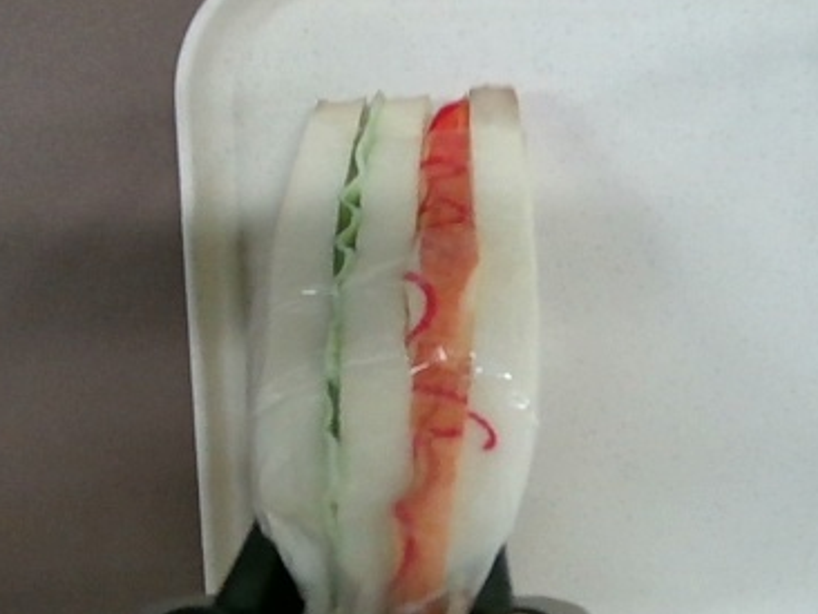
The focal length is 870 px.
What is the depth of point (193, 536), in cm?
22.6
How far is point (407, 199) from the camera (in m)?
0.153
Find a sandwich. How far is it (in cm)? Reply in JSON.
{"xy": [396, 380], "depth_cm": 13.7}
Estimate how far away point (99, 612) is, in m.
0.231
